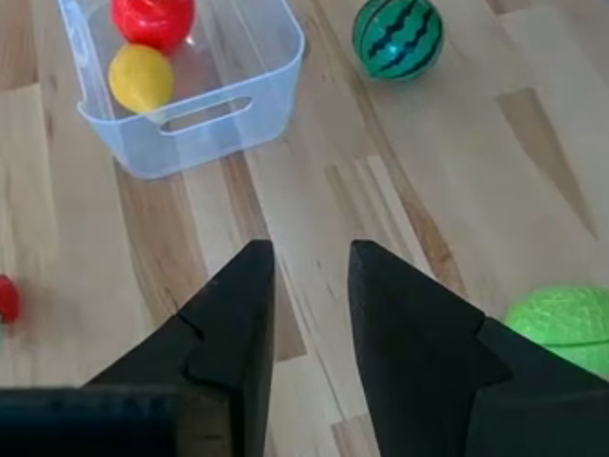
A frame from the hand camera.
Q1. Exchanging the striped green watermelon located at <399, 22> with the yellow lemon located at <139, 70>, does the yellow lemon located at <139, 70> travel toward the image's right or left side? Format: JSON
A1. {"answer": "right"}

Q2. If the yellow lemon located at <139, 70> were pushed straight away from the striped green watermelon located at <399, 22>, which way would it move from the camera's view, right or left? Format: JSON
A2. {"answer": "left"}

